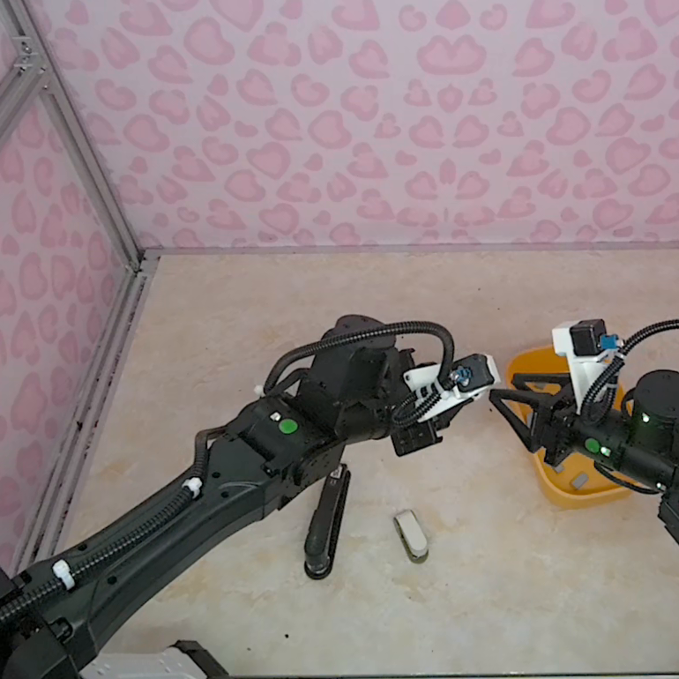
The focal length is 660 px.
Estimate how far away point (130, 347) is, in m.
1.11
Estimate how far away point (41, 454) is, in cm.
99.5
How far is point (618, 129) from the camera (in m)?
1.08
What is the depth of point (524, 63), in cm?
99.7
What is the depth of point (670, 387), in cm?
59.8
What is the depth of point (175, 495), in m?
0.49
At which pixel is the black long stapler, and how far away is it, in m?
(326, 518), 0.868 m
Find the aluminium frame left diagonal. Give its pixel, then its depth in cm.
(28, 74), 91.5 cm
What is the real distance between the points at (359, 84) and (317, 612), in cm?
75.4
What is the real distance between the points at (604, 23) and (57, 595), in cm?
93.8
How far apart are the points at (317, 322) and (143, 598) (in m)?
0.69
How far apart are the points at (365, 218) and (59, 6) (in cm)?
56.4
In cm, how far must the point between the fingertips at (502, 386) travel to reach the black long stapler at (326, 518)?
30.8
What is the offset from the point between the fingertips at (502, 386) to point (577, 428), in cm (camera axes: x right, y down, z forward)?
6.5, 3.2, -8.1
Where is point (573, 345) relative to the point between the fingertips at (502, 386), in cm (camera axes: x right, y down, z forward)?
6.0, -5.3, -8.9
